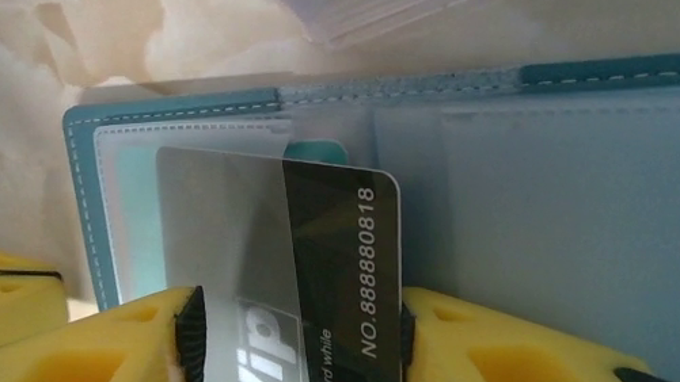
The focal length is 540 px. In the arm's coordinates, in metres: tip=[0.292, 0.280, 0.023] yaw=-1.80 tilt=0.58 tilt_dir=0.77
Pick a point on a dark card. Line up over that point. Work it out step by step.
Dark card: pixel (334, 256)
Going straight down, the gripper lands at: (297, 314)
Offset right in the picture ≈ 0.008 m
Offset up in the picture ≈ 0.013 m
Picture right, in the arm's axes = (cos(yaw), sin(yaw)) = (cos(-1.80), sin(-1.80)) = (-0.227, -0.974)
Picture up, in the arm's axes = (-sin(yaw), cos(yaw)) = (0.974, -0.227)
Move = offset right × picture right + offset up × picture up = 0.008 × (-0.227, -0.974) + 0.013 × (0.974, -0.227) = (0.011, -0.011) m
Target = tip + move = (0.292, 0.280) + (0.011, -0.011) = (0.303, 0.269) m
Distance to move = √(0.011² + (-0.011)²) = 0.016 m
Lined up to begin with (within 0.02 m)? 0.016 < 0.02, so yes
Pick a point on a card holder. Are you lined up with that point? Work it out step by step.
Card holder: pixel (565, 229)
Going straight down, the gripper lands at: (297, 314)
Offset right in the picture ≈ 0.040 m
Offset up in the picture ≈ 0.018 m
Picture right, in the arm's axes = (cos(yaw), sin(yaw)) = (cos(-1.80), sin(-1.80)) = (-0.227, -0.974)
Picture up, in the arm's axes = (-sin(yaw), cos(yaw)) = (0.974, -0.227)
Move = offset right × picture right + offset up × picture up = 0.040 × (-0.227, -0.974) + 0.018 × (0.974, -0.227) = (0.008, -0.043) m
Target = tip + move = (0.292, 0.280) + (0.008, -0.043) = (0.300, 0.237) m
Distance to move = √(0.008² + (-0.043)²) = 0.044 m
Lined up (within 0.02 m)? 0.044 ≥ 0.02, so no
